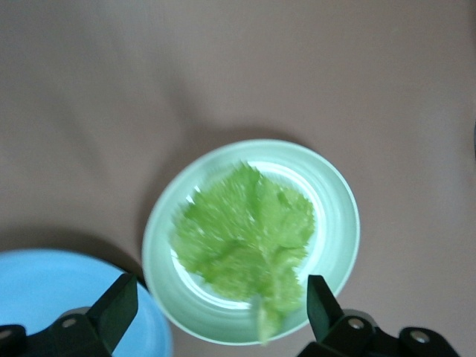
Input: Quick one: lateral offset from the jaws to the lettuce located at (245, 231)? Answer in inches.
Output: Right: 0.6 in.
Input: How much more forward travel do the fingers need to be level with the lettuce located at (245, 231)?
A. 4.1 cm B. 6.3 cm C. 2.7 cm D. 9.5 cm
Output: D
